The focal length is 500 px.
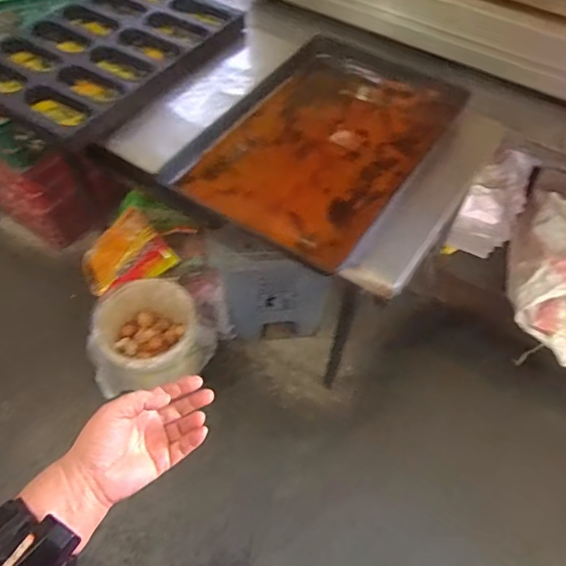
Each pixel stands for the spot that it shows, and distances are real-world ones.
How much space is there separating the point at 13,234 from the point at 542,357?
1916mm

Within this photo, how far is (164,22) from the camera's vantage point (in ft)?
4.174

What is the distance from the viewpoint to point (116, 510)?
4.247 feet

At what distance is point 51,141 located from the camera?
5.128 ft

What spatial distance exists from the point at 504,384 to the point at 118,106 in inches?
54.70

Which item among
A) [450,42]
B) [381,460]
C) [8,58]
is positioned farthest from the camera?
[381,460]

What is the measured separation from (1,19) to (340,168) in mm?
1205

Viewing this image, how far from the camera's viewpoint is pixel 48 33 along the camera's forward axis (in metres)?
1.287

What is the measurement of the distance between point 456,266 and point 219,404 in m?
0.871

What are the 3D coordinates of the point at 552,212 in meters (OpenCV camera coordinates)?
(0.784, -0.204, 1.464)

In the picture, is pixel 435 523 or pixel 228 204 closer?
pixel 228 204

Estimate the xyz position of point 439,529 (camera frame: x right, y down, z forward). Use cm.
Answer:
(43.9, 69.2, 141.8)

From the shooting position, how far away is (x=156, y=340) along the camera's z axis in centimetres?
146.1

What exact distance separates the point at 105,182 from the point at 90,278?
349 millimetres

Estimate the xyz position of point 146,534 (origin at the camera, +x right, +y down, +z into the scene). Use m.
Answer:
(-0.351, 0.646, 1.296)

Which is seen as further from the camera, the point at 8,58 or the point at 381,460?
the point at 381,460

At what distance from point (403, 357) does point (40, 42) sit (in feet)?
4.441

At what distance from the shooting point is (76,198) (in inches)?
70.74

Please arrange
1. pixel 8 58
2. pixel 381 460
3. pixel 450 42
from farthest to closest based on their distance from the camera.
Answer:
pixel 381 460 → pixel 450 42 → pixel 8 58

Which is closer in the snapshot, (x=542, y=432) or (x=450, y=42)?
(x=450, y=42)

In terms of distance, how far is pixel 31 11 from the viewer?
152.8 cm

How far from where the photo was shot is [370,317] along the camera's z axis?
5.210 ft

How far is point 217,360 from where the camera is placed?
1.497m
